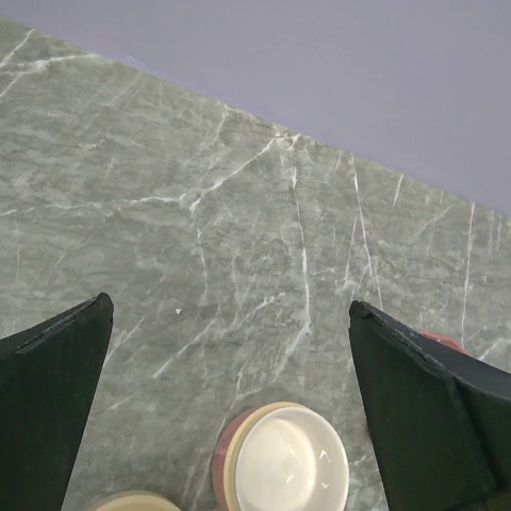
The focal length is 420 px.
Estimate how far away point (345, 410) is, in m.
0.45
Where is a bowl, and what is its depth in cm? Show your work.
Location: (279, 455)
Edge pixels: (214, 456), (345, 456)
Size in pixels = 345 - 214 = 131 px
Real size ~ 11.6 cm
Distance = focal length * real size / size in pixels = 420 * 11.6 / 131 = 37.2 cm
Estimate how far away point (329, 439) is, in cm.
37.6
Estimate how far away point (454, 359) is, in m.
0.09
